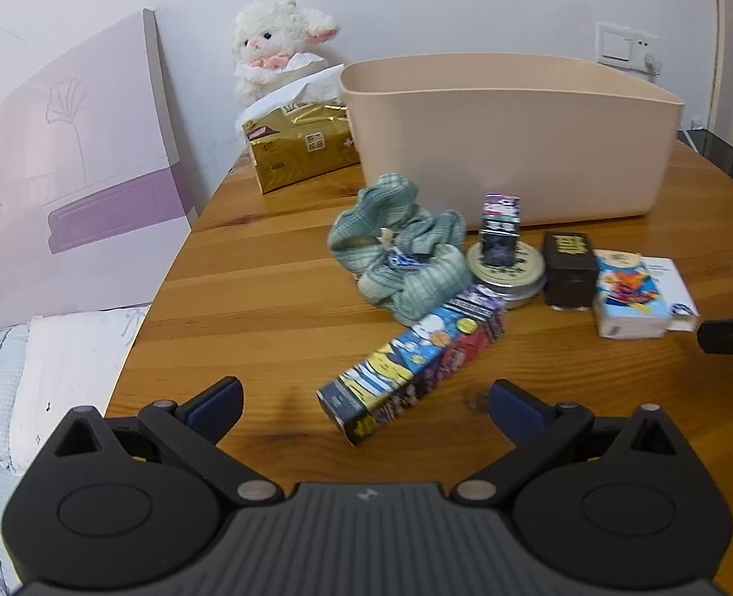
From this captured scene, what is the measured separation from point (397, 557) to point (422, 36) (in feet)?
2.22

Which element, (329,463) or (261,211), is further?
(261,211)

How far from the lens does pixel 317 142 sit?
1.268 feet

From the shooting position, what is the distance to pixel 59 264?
0.62 metres

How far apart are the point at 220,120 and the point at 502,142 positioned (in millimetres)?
558

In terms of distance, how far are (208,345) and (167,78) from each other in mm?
571

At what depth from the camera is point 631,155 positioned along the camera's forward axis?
226 millimetres

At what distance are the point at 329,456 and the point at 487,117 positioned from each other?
21.9 centimetres

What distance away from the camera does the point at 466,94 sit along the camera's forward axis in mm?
201

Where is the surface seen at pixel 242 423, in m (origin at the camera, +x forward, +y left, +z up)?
(0.194, 0.069, -0.071)

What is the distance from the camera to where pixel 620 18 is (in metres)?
0.45

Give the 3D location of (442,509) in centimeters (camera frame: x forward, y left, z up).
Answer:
(5.6, -1.3, -3.6)

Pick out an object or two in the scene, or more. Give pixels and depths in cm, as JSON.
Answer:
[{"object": "long comic-printed box", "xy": [412, 366], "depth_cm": 18.0}]

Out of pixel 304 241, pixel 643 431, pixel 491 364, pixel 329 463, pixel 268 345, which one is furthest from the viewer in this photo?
pixel 304 241

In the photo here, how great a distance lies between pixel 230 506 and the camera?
58mm

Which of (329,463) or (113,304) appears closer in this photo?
(329,463)

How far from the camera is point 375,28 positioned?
50.5cm

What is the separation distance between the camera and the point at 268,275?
28.9cm
